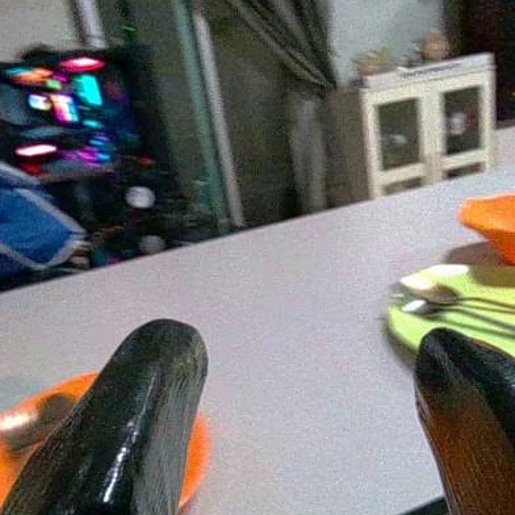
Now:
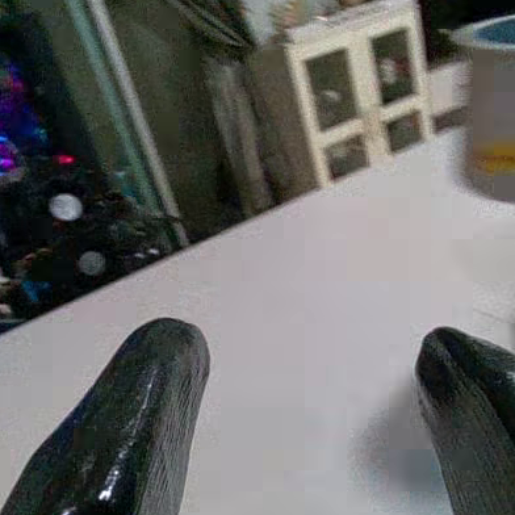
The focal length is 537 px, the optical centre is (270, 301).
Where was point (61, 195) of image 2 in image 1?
[137, 187]
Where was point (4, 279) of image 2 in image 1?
[86, 242]
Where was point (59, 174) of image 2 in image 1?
[141, 171]
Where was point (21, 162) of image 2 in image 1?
[115, 158]
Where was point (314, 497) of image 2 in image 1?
[224, 365]
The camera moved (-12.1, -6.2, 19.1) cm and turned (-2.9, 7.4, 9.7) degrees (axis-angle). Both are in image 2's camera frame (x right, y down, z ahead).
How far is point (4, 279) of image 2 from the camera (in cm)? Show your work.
In image 1: (86, 242)
Lens distortion: small
With the camera's turn undone = (86, 242) rotated by (2.9, -7.4, -9.7) degrees = (-7, 250)
Parallax in y = 250 − 279 = -29 px
Pixels from centre = 250 − 301 = -51 px
Depth = (focal length × move down − pixels from centre × move ahead) ÷ parallax = (537 × (-6.2) − (-51) × 19.1) ÷ (-29) = (-3329.4 − (-974.1)) ÷ (-29) = -2355.3 ÷ (-29) = 81.2 cm
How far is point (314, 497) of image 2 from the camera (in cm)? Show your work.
In image 1: (224, 365)
Lens distortion: small
With the camera's turn undone = (224, 365) rotated by (2.9, -7.4, -9.7) degrees = (163, 351)
Parallax in x = 163 − 314 = -151 px
Pixels from centre = 163 − 270 = -107 px
Depth = (focal length × move right − pixels from centre × move ahead) ÷ parallax = (537 × (-12.1) − (-107) × 19.1) ÷ (-151) = (-6497.7 − (-2043.7)) ÷ (-151) = -4454 ÷ (-151) = 29.5 cm
